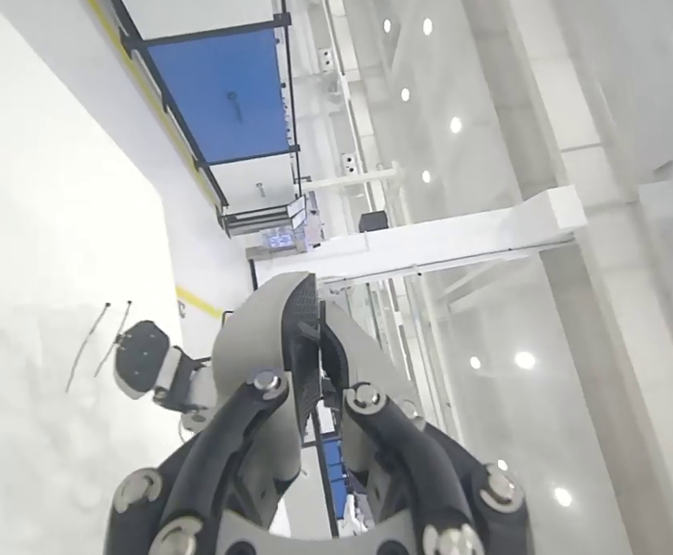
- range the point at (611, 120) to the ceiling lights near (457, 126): 5.4 ft
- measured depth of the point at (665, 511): 8.7 ft
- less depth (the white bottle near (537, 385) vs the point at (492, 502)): No white bottle visible
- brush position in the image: Not visible
